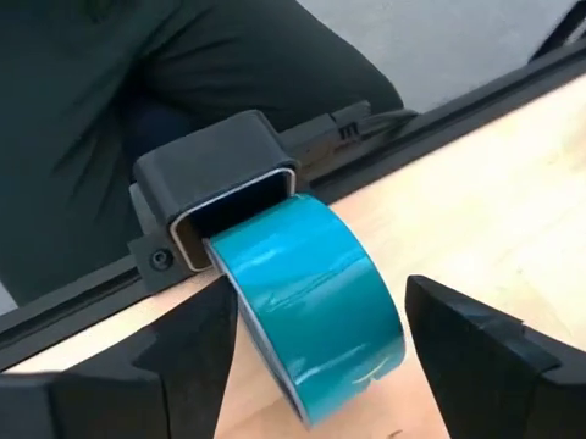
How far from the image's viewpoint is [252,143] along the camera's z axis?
0.124m

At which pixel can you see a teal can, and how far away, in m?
(305,304), 0.099 m

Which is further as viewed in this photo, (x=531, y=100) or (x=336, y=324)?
(x=531, y=100)

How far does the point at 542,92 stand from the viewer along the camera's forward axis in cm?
21.1

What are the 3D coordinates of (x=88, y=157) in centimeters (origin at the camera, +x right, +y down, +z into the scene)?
(-24.1, -7.3, 46.2)

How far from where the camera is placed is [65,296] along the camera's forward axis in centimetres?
15.5

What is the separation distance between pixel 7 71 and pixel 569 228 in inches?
20.94

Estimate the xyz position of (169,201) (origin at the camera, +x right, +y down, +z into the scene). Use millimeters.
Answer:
(-36, -5, 115)

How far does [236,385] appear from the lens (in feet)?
0.479

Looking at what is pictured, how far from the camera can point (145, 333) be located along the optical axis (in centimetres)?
7.1

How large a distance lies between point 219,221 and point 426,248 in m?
0.094

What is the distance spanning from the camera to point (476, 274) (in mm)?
168

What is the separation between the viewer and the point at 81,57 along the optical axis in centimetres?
45.3

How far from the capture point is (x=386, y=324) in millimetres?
104

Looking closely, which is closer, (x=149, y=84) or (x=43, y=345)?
(x=43, y=345)

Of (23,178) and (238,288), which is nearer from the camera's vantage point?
(238,288)

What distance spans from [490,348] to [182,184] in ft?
0.292

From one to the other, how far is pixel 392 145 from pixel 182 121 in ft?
1.233
